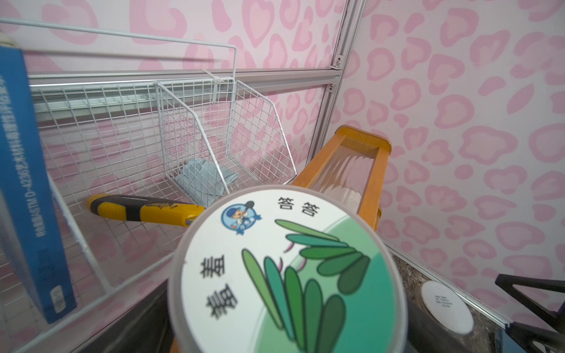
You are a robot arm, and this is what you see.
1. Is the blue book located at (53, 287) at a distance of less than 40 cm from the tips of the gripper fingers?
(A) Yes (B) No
(A)
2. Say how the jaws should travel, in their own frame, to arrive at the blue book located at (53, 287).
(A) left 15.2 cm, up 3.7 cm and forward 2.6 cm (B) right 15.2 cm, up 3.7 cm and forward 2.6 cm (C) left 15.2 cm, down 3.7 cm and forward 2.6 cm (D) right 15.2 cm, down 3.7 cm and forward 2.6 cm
(C)
